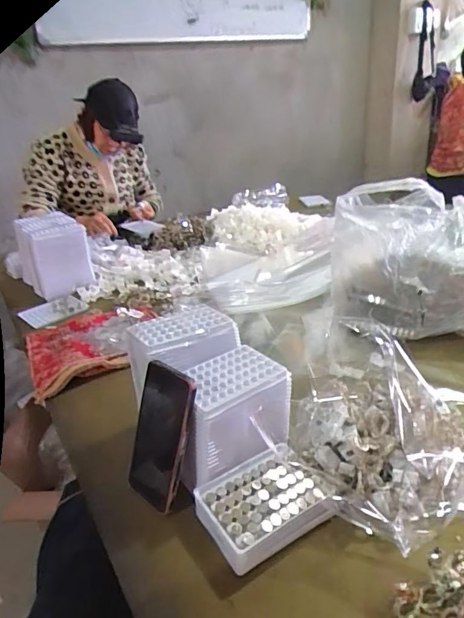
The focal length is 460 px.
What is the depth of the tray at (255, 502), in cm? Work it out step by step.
Opposite edges: (213, 540), (311, 475)
Actual size: about 12.9 cm
Size in the image = sqrt((311 - 213)^2 + (540 - 475)^2) = 118 px
Depth = focal length * actual size / size in the image = 460 * 12.9 / 118 = 50.3 cm
